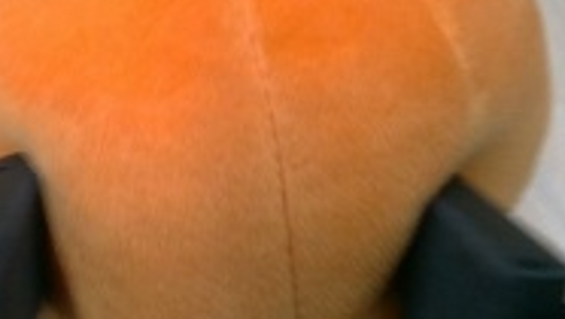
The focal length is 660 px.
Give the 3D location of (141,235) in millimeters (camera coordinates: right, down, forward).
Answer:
(-17, 9, 76)

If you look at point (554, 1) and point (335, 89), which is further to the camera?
point (554, 1)

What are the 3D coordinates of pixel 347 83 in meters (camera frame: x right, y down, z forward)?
(0.007, -0.009, 0.079)

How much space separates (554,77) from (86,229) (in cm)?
20.5

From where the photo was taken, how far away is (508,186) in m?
0.105

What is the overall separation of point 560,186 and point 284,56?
168 mm

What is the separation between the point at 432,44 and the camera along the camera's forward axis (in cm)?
8.4

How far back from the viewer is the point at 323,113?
0.255 ft

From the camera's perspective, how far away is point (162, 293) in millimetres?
78

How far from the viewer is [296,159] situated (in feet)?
0.252

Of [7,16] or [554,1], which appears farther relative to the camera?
[554,1]

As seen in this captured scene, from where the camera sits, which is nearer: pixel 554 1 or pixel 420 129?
pixel 420 129

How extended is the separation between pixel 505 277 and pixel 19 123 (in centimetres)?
5.8

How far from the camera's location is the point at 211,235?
0.077 meters

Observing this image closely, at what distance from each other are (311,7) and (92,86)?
0.027 metres

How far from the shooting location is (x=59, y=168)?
7.7 centimetres

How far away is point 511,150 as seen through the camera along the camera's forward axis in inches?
3.94

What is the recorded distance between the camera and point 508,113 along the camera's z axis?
94 mm

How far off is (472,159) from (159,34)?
0.044m

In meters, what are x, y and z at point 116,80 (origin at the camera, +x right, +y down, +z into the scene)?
(-0.019, -0.009, 0.075)
